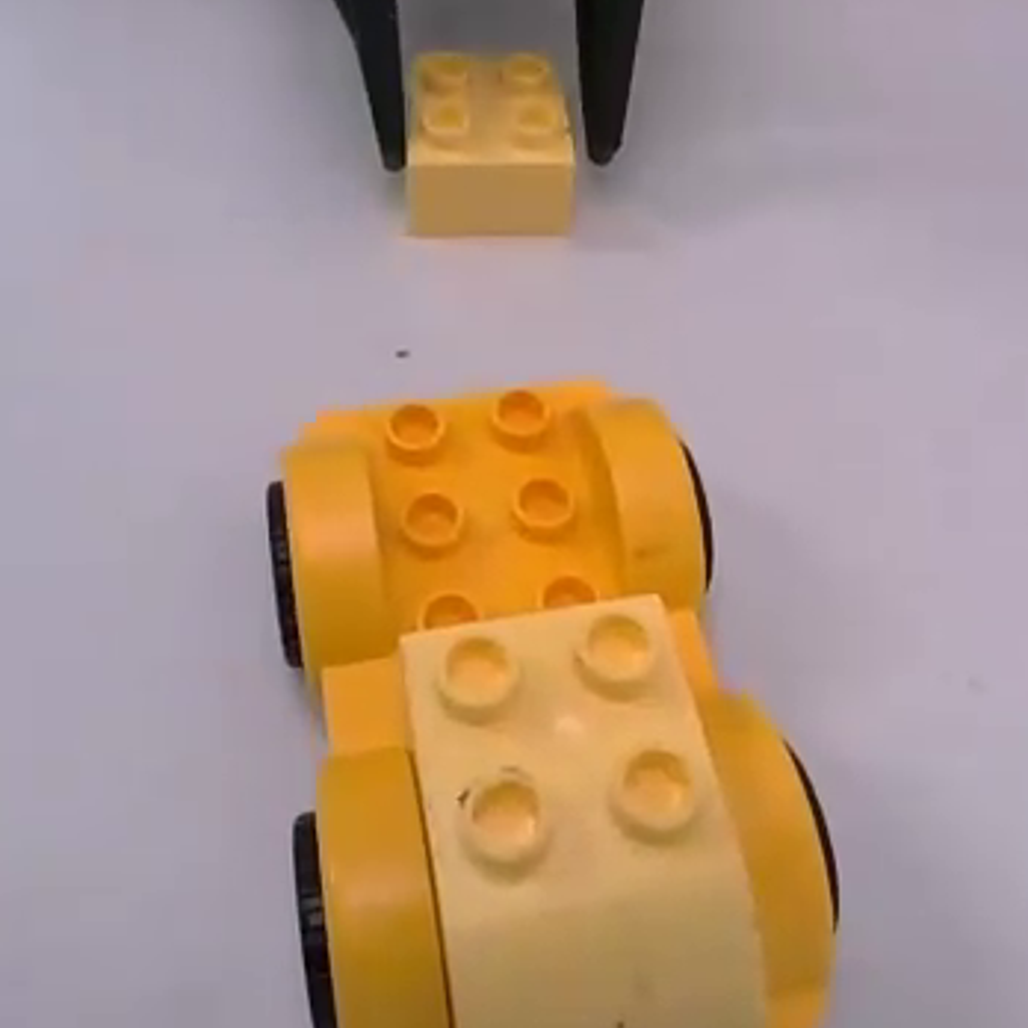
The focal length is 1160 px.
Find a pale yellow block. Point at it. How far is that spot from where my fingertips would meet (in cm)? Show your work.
Where the fingertips would meet: pixel (517, 766), depth ≈ 9.5 cm
Pale yellow block: pixel (580, 828), depth ≈ 12.0 cm
Forward = object depth - fingertip depth = 12.0 - 9.5 = 2.5 cm
Right of the fingertips ≈ 0.7 cm
Down from the fingertips ≈ 1.6 cm
Total distance = sqrt(forward^2 + right^2 + down^2) = sqrt(2.5^2 + 0.7^2 + 1.6^2) = 3.0 cm
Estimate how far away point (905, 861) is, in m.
0.16
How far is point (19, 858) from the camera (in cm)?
15.2
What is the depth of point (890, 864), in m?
0.16
